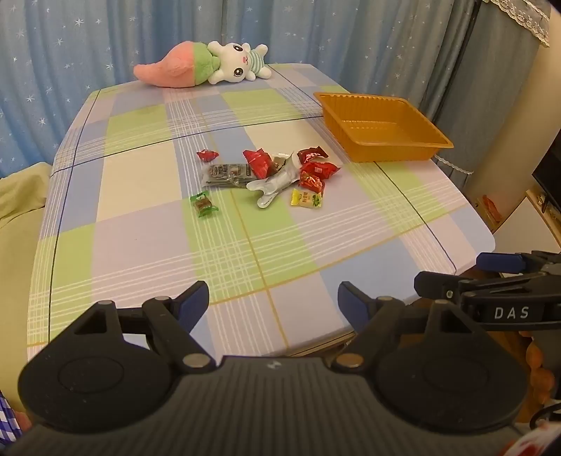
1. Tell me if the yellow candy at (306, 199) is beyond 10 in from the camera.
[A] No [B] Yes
B
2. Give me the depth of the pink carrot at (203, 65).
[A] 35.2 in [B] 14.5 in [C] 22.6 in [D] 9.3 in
C
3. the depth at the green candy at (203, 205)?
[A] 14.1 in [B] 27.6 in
A
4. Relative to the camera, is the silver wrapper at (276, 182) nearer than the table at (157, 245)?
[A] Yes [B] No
B
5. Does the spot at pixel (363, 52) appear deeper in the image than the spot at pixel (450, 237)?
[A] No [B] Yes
B
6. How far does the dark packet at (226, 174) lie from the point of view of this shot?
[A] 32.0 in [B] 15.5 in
B
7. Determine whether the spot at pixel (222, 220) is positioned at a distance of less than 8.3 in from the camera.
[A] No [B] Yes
A
